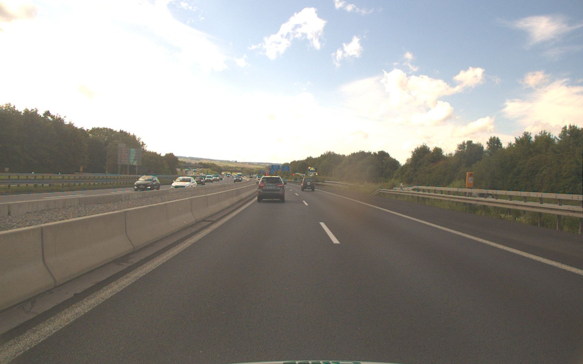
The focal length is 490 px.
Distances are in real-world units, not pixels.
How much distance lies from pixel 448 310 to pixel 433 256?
13.2 ft

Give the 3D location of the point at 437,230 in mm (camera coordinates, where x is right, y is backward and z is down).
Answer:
(4352, -15088, 1506)

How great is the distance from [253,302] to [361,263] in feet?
11.6

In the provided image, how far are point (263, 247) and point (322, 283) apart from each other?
151 inches

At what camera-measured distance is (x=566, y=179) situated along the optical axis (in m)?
69.7

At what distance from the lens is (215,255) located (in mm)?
9802

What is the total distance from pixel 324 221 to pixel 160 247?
7879 mm

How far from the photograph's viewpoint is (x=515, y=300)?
6403mm

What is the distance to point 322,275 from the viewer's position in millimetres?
7898

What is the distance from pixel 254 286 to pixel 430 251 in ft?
16.7

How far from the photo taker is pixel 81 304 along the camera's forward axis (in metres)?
5.98

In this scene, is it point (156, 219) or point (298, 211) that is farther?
point (298, 211)

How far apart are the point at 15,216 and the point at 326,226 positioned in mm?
9197

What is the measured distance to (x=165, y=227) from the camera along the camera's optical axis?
1324 cm

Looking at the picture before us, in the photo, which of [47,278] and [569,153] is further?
[569,153]

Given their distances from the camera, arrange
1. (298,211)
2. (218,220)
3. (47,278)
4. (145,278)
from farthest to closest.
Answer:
(298,211), (218,220), (145,278), (47,278)

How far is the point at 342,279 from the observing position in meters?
7.62

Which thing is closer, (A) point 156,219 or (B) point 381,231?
(A) point 156,219

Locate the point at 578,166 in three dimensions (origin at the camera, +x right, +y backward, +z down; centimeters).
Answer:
(3883, -6733, -166)

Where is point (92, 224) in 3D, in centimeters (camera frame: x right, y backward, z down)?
(-360, -865, 76)

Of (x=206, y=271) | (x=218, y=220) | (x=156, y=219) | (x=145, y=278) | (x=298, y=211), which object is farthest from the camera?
(x=298, y=211)

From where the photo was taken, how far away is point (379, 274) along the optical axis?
26.3 ft

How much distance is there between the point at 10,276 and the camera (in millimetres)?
6092
